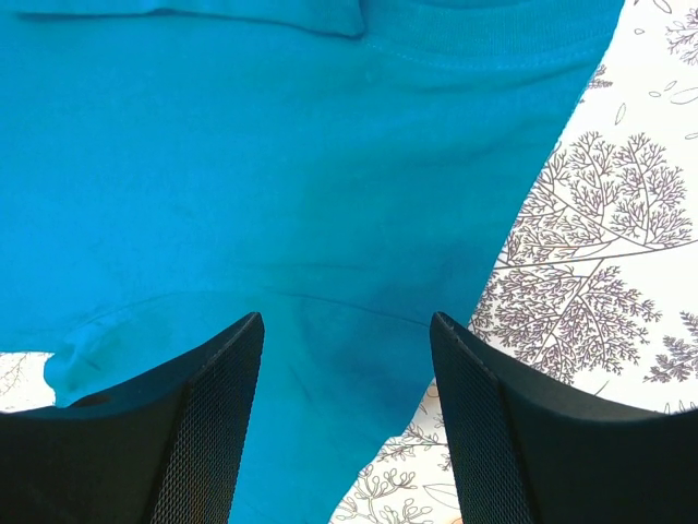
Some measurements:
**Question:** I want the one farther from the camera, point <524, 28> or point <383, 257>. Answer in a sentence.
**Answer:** That's point <383, 257>.

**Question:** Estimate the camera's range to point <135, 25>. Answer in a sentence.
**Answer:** I'd say 7.0 inches.

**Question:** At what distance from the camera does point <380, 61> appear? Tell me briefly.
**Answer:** Roughly 6.4 inches.

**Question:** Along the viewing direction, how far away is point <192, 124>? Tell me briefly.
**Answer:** Maybe 7.3 inches.

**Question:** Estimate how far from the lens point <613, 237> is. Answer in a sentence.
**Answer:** I'd estimate 6.5 inches.

